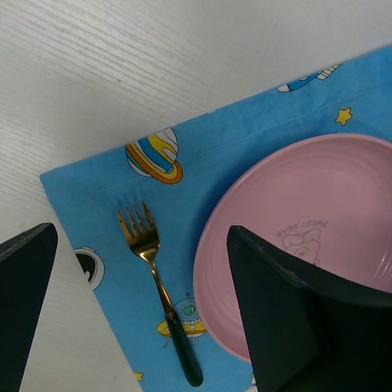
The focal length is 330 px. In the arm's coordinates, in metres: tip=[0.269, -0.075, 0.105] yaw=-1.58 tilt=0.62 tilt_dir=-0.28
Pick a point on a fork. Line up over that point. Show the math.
Fork: at (155, 281)
Where the gripper would land: (123, 181)
Gap right in the picture ≈ 0.024 m
Gap up in the picture ≈ -0.083 m
Picture right, in the arm's axes = (cos(yaw), sin(yaw)) = (cos(-1.58), sin(-1.58)) = (-0.009, -1.000)
Picture up, in the arm's axes = (-sin(yaw), cos(yaw)) = (1.000, -0.009)
Move = gap right × picture right + gap up × picture up = 0.024 × (-0.009, -1.000) + (-0.083) × (1.000, -0.009) = (-0.083, -0.023) m
Target = tip + move = (0.269, -0.075) + (-0.083, -0.023) = (0.186, -0.098) m
Length of the move = √((-0.083)² + (-0.023)²) = 0.086 m
Lined up to begin with (within 0.02 m)? 0.086 ≥ 0.02, so no
